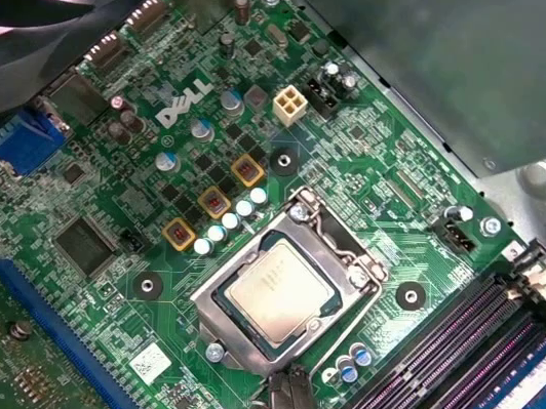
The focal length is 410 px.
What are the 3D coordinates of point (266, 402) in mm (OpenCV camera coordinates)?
(-3, 78, 156)

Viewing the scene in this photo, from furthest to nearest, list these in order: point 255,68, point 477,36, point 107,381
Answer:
point 255,68
point 107,381
point 477,36

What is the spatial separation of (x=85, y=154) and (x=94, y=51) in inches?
1.67

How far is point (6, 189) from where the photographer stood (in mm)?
164

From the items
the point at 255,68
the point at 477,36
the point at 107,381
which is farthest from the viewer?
the point at 255,68

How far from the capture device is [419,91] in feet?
0.554

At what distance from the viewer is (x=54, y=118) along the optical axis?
0.166 meters

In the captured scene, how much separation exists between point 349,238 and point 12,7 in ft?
0.434

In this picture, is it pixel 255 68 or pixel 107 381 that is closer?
pixel 107 381

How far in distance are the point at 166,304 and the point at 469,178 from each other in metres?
0.140

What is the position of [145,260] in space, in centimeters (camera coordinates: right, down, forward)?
(-5.2, 2.3, 16.2)

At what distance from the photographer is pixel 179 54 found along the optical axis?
173 millimetres

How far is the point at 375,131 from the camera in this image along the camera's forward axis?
0.566ft

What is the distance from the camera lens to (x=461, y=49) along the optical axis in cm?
13.4

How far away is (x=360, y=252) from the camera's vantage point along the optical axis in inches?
6.49

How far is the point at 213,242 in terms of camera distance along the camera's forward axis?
0.527 feet

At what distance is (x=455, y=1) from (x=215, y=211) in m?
0.105

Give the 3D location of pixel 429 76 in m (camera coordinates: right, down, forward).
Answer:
(0.059, -0.048, 0.157)

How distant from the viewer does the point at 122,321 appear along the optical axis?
0.159 m

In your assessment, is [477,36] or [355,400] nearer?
[477,36]

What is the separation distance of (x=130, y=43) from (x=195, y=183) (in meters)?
0.067

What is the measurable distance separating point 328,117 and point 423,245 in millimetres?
66

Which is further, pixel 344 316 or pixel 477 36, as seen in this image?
pixel 344 316
